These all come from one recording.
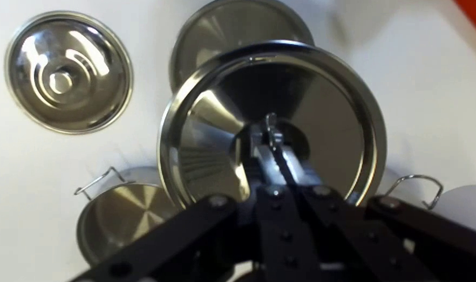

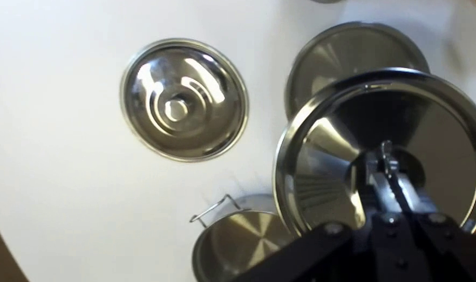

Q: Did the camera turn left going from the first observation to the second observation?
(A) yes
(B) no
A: A
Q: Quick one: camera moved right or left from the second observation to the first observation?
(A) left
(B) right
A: B
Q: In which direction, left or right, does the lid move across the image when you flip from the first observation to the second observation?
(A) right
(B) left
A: A
